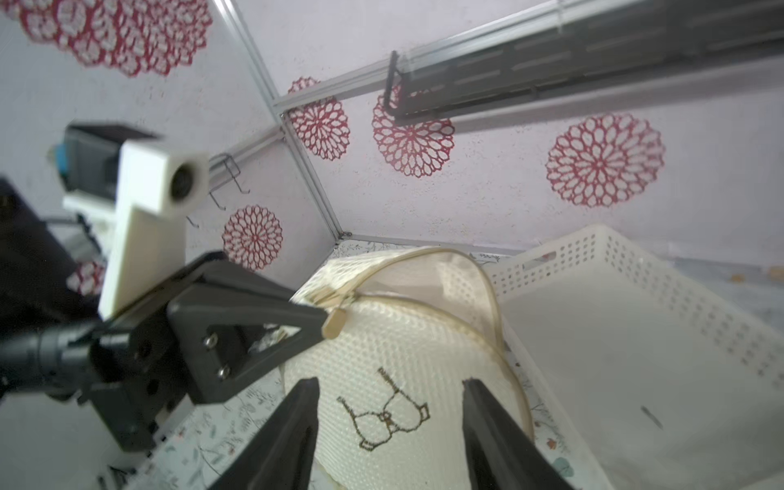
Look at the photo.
The fingertips would draw even with the laundry bag at (417, 341) after a forward move of 5 cm.
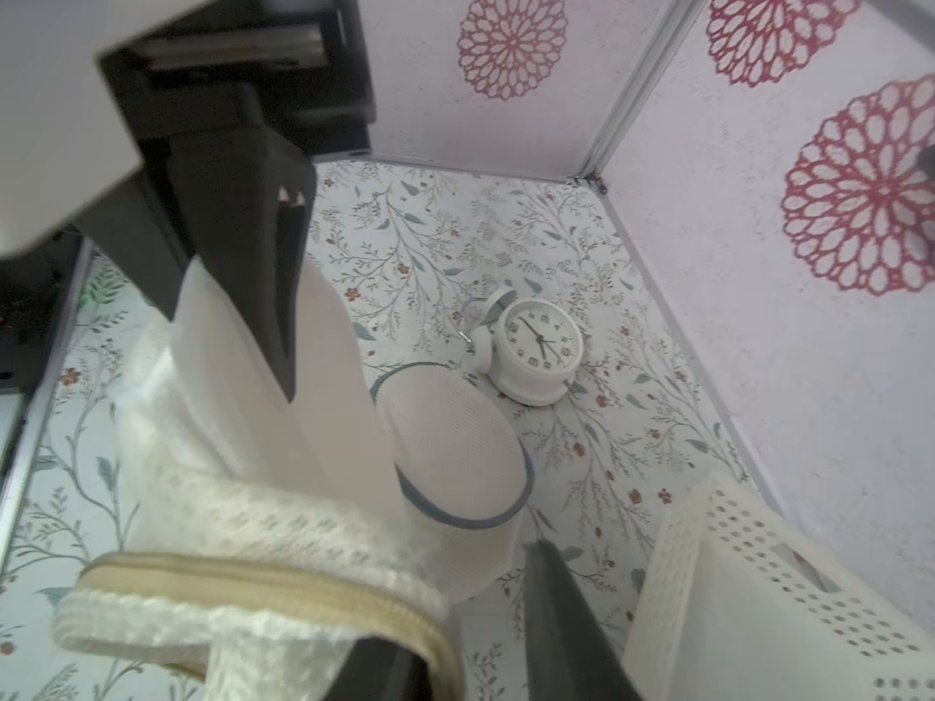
The fingertips would draw even with the white alarm clock at (530, 347) after a forward move of 37 cm.
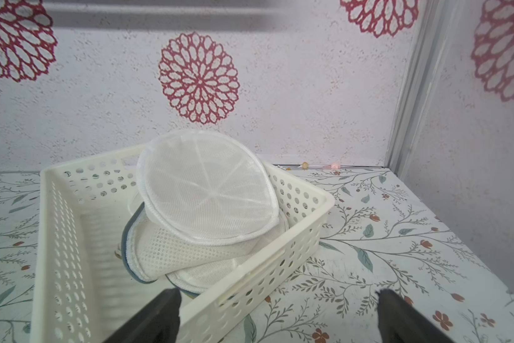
The fingertips would draw even with the white perforated basket at (90, 296) after a forward move of 8 cm.
